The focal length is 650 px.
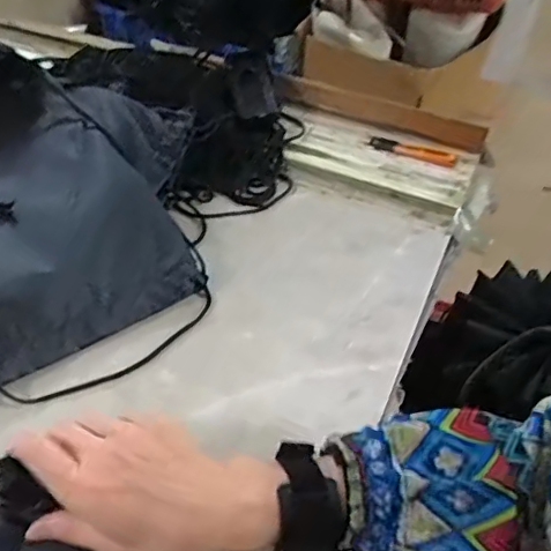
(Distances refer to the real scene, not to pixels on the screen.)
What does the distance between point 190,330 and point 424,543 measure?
262 millimetres

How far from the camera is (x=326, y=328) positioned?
55.0 centimetres

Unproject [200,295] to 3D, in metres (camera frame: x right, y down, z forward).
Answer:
(-0.065, 0.017, 0.568)

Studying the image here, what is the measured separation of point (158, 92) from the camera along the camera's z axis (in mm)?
701

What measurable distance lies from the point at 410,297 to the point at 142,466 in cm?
31.3

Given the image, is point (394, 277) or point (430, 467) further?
point (394, 277)

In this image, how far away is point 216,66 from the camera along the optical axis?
76.2cm

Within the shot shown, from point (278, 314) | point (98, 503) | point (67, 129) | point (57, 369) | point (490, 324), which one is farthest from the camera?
point (490, 324)

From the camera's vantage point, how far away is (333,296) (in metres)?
0.581

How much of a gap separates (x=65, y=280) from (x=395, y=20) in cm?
134.9

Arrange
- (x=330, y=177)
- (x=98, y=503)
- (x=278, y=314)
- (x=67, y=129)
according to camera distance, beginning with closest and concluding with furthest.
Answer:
(x=98, y=503) → (x=278, y=314) → (x=67, y=129) → (x=330, y=177)

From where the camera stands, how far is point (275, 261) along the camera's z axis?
607 millimetres

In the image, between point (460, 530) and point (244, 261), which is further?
point (244, 261)

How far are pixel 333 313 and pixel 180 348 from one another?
0.135 meters

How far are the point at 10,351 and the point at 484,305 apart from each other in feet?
2.031

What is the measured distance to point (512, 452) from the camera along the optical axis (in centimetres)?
36.8

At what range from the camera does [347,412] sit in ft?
1.636

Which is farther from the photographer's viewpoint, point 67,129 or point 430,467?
point 67,129

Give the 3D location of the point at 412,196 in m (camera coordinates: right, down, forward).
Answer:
(0.142, -0.081, 0.687)

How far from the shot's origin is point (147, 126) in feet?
2.141

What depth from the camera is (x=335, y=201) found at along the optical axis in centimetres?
68.1

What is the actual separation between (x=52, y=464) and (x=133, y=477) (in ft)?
0.158

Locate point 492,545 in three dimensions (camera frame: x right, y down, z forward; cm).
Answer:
(11.6, 14.5, 35.1)
